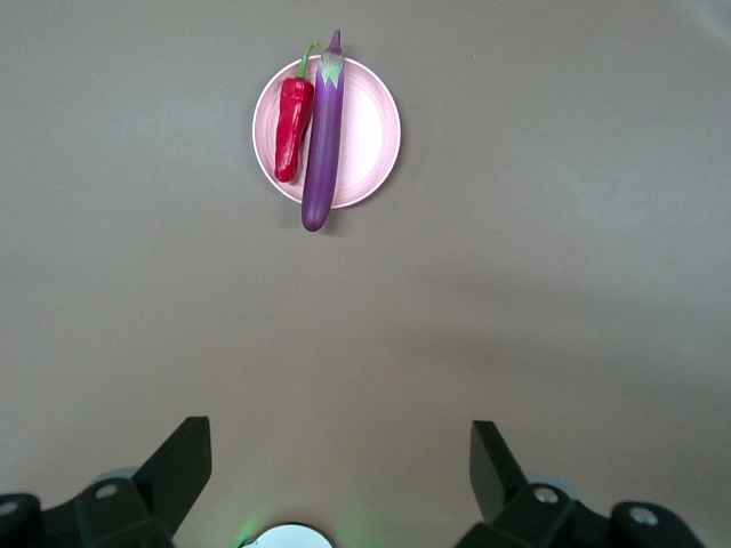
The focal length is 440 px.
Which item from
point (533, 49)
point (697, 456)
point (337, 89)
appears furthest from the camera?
point (697, 456)

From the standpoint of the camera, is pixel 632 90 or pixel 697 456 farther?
pixel 697 456

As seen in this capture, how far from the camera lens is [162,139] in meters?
0.619

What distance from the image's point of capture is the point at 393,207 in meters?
0.635

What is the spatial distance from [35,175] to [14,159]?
0.035 m

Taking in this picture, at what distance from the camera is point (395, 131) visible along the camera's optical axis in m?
0.598

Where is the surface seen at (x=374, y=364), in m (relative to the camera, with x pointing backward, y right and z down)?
(-0.675, 0.008, 0.131)

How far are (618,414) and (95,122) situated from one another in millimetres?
890

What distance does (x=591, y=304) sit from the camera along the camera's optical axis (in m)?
0.658

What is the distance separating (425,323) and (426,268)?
3.26 inches

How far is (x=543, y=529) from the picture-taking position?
0.302 ft

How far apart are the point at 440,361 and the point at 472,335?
6.3 centimetres

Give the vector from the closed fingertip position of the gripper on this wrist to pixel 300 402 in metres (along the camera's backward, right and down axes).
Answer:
(-0.522, -0.095, 0.129)

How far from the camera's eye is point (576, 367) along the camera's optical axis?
67.4 centimetres

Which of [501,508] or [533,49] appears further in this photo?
[533,49]

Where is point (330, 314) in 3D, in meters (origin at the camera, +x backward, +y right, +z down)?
(-0.662, -0.057, 0.053)

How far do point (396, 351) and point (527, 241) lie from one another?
251 millimetres

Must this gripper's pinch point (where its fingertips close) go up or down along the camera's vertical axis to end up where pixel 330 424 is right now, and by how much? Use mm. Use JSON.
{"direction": "down", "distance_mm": 165}

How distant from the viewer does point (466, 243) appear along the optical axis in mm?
643

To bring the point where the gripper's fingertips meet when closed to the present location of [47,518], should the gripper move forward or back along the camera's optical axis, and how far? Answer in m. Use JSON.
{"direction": "back", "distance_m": 0.063}

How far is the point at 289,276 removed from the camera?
2.140 ft

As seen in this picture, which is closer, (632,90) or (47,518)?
(47,518)

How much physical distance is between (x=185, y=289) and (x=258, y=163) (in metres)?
0.215

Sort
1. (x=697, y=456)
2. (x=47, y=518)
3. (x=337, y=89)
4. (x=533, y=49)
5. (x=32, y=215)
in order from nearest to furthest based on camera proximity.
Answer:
(x=47, y=518) < (x=337, y=89) < (x=533, y=49) < (x=32, y=215) < (x=697, y=456)

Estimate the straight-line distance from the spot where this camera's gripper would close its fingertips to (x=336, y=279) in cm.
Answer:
49.4

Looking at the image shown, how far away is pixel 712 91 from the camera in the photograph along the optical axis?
0.606 m

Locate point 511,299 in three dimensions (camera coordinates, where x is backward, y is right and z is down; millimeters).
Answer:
(-657, 211, 31)
